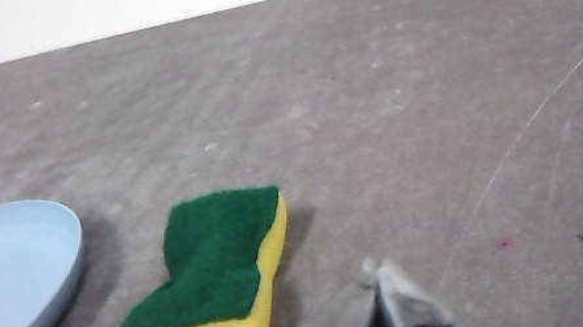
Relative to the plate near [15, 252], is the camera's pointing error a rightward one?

yes

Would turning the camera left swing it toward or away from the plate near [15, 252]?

toward

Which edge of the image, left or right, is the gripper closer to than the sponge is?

right

